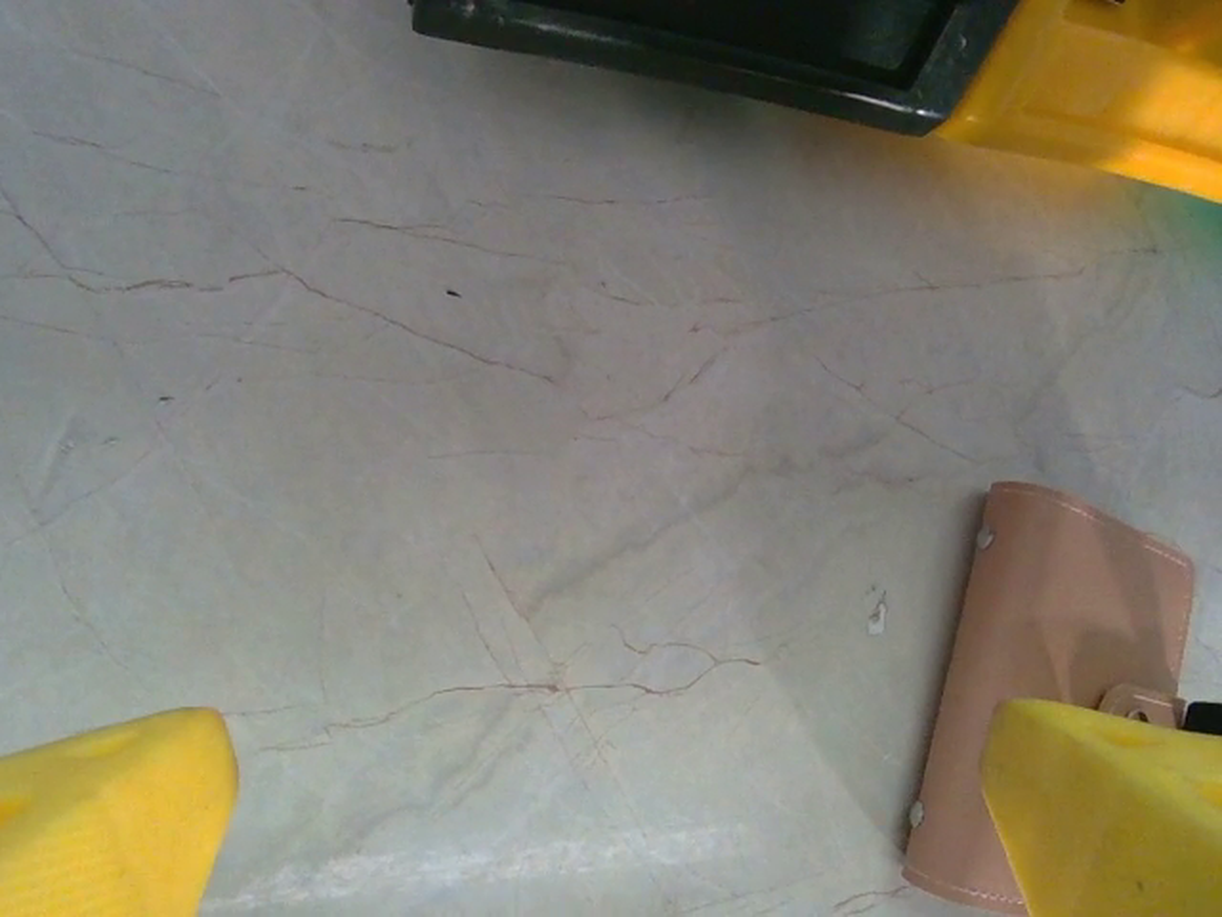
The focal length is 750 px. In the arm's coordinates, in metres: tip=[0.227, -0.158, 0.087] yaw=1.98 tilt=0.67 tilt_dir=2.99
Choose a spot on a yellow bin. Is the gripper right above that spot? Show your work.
Yellow bin: pixel (1108, 96)
Where the gripper would land: (474, 660)
Gap right in the picture ≈ 0.141 m
Gap up in the picture ≈ 0.130 m
Picture right, in the arm's axes = (cos(yaw), sin(yaw)) = (cos(1.98), sin(1.98)) = (-0.398, 0.917)
Picture up, in the arm's axes = (-sin(yaw), cos(yaw)) = (-0.917, -0.398)
Move = gap right · picture right + gap up · picture up = 0.141 · (-0.398, 0.917) + 0.130 · (-0.917, -0.398) = (-0.175, 0.078) m
New position = tip + move = (0.227, -0.158) + (-0.175, 0.078) = (0.052, -0.080) m
Distance to move = √((-0.175)² + 0.078²) = 0.192 m
Lined up (within 0.02 m)? 0.192 ≥ 0.02, so no
